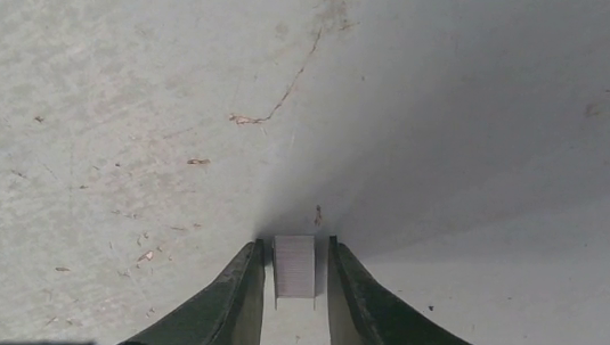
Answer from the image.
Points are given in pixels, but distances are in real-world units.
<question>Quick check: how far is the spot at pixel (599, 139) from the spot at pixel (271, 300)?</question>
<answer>~107 mm</answer>
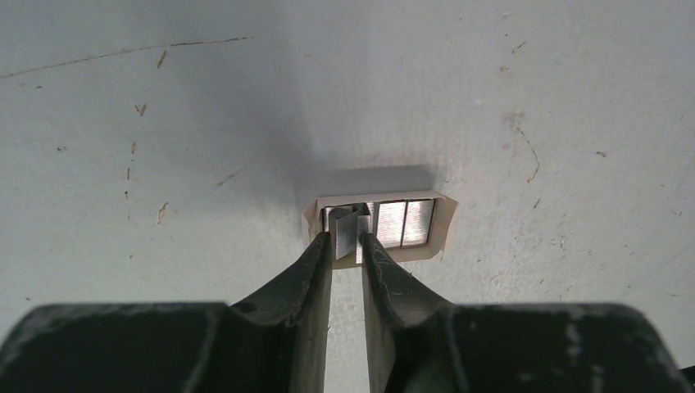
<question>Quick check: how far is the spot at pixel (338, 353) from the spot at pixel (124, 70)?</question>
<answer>~182 mm</answer>
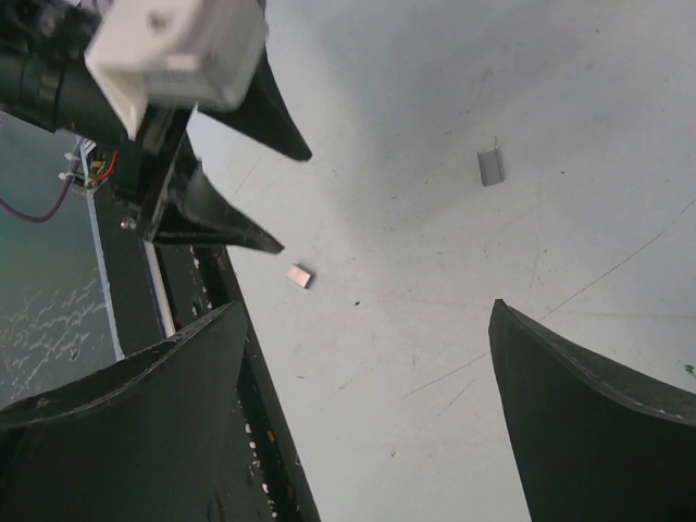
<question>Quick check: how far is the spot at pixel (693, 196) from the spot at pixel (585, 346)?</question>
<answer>~105 mm</answer>
